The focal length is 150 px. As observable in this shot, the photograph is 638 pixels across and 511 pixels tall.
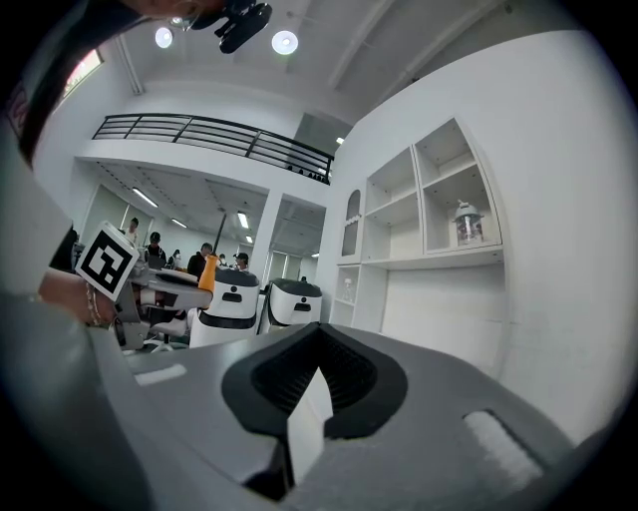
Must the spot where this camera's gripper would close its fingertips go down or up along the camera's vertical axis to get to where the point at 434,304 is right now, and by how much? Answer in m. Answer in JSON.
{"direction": "down", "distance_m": 0.211}

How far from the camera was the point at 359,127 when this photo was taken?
1816 millimetres

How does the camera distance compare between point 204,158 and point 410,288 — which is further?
point 204,158

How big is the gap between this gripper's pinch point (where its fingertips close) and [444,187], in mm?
742

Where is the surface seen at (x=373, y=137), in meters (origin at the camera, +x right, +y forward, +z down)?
(0.608, 1.426, -1.303)

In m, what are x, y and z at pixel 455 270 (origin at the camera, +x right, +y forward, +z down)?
(0.626, 0.559, 0.091)

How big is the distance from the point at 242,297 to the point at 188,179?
2734 millimetres

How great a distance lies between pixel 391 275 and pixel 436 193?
22.26 inches

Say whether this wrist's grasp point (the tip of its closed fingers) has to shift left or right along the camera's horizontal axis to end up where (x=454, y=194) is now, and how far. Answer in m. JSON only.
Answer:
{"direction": "right", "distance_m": 0.607}

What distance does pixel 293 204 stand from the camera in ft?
8.649

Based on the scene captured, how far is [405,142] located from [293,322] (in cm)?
182.0

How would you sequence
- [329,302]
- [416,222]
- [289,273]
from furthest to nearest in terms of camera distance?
[289,273] → [329,302] → [416,222]

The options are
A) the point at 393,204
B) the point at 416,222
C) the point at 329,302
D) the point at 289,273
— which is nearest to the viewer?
the point at 393,204

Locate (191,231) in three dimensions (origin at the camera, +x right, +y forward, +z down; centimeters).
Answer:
(-481.3, 464.2, -76.7)

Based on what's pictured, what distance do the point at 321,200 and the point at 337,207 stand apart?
49.7 cm

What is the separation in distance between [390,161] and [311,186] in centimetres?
170.7

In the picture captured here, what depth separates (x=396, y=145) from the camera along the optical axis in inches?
41.87

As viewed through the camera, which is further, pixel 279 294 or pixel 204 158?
pixel 204 158

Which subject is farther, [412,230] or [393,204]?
[412,230]

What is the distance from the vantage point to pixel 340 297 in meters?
1.045

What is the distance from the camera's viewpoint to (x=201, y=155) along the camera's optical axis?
1698mm

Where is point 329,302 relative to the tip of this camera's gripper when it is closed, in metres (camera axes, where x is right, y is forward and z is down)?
(0.110, 1.480, 0.506)

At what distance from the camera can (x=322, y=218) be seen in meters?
3.294

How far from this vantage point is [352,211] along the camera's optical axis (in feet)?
3.515

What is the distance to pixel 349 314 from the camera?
1083 mm

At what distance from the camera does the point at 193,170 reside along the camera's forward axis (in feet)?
5.474

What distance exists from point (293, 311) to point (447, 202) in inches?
53.92
